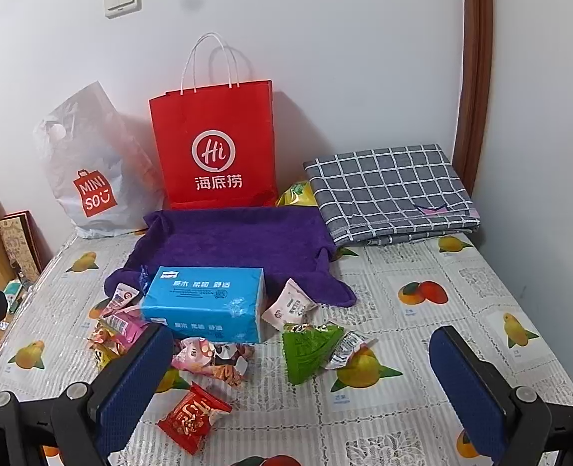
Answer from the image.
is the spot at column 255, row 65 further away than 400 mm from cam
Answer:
yes
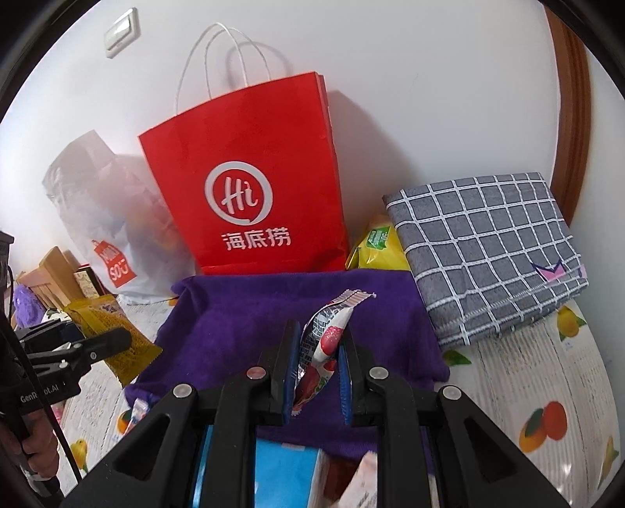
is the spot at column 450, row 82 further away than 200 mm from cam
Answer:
yes
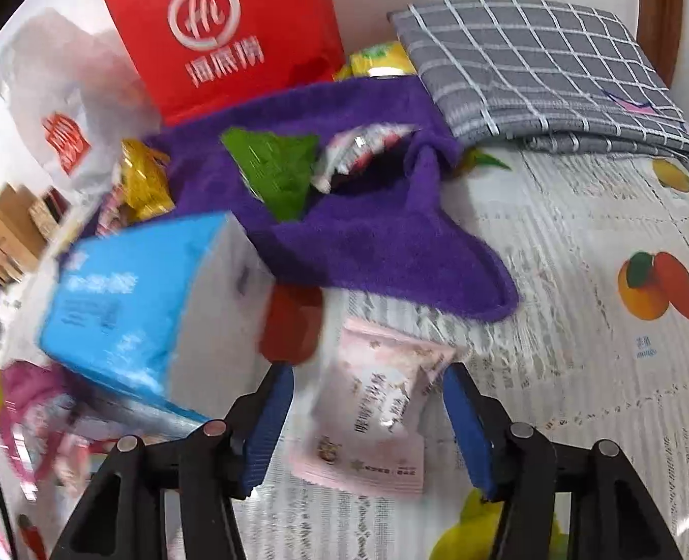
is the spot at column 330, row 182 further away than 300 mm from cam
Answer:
no
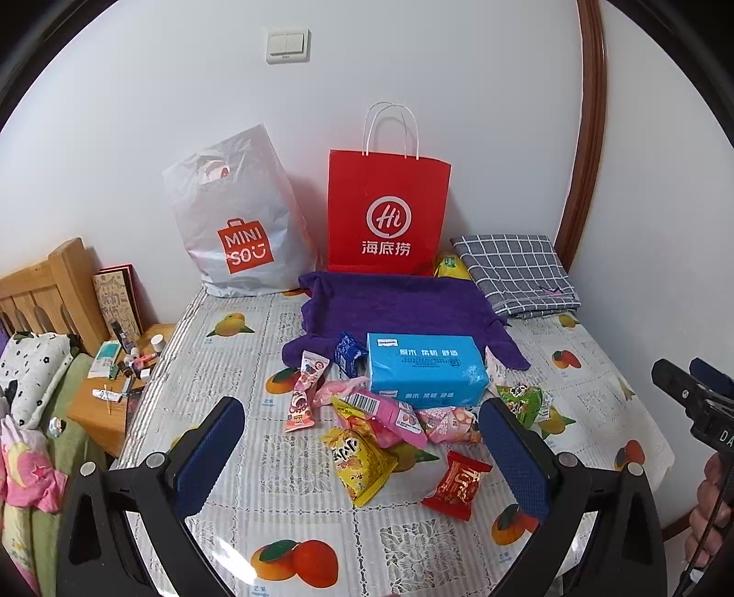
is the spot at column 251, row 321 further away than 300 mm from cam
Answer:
yes
